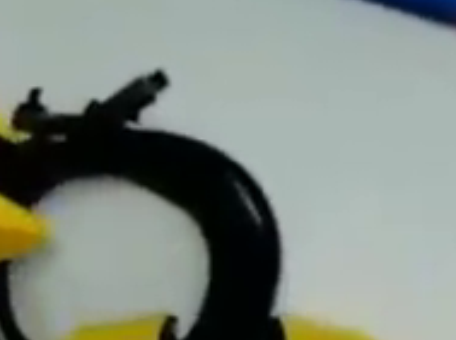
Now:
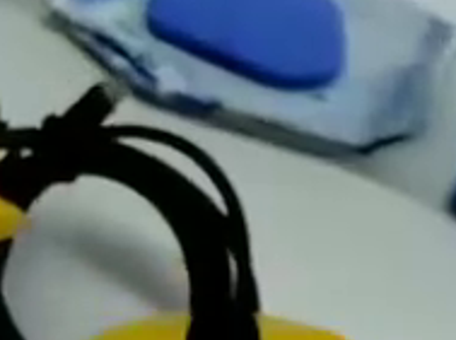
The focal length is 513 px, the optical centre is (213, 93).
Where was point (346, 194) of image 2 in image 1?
out of view
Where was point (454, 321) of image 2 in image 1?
[261, 37]
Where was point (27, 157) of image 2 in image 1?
moved
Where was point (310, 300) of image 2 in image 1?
[145, 29]
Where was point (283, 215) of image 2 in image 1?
out of view
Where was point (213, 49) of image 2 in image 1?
out of view
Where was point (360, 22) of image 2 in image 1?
out of view
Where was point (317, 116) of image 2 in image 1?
out of view
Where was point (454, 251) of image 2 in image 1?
out of view
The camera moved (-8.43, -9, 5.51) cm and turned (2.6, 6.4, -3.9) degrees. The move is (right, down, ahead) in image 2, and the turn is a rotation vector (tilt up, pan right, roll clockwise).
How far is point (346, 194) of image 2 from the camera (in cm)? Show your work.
In image 1: out of view, so can't triangulate
Estimated depth ≈ 19.0 cm
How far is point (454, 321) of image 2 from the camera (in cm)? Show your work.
In image 1: (261, 37)
Lens distortion: too large to triangulate
Estimated depth ≈ 14.8 cm
